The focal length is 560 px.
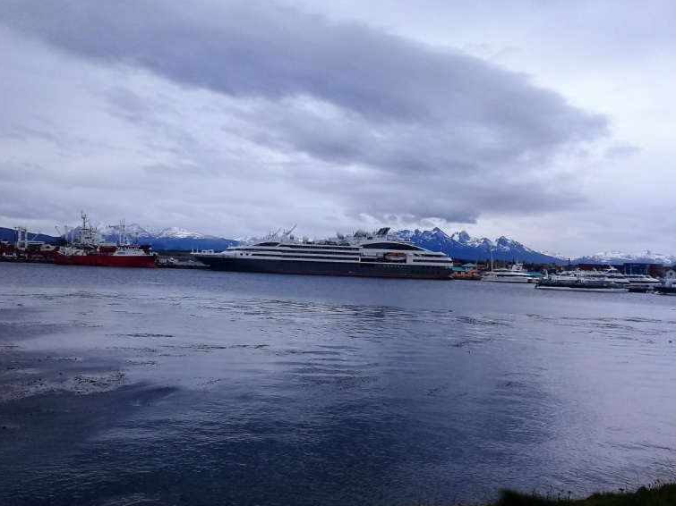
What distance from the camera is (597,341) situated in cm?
3674

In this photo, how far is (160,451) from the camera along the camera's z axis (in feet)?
41.8

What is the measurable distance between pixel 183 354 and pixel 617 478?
60.3ft

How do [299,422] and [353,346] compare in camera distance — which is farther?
[353,346]

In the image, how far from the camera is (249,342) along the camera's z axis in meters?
29.5

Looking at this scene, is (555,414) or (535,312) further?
(535,312)

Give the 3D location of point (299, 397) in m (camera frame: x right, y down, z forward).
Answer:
(-1.25, 4.68, 18.15)

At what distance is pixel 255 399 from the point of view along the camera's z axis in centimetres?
1770

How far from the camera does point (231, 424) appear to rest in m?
15.0

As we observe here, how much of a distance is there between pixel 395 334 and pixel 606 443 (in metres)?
21.4

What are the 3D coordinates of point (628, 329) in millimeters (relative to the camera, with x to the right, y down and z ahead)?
(23580, 6269, 46271)

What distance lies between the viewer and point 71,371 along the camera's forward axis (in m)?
20.5

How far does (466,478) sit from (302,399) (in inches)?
284

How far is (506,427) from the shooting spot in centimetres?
1581

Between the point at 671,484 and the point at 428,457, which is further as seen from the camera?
the point at 428,457

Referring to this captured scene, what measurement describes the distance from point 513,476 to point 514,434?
3274mm

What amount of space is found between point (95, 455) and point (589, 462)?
11.3m

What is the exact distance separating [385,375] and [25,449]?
43.8ft

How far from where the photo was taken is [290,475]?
460 inches

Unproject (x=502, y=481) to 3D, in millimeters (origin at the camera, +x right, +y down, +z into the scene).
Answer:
(3413, 4754, 11723)

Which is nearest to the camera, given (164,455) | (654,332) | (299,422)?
(164,455)

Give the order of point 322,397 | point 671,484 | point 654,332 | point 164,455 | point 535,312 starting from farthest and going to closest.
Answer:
point 535,312 → point 654,332 → point 322,397 → point 164,455 → point 671,484

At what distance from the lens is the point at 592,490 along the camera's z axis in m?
11.4
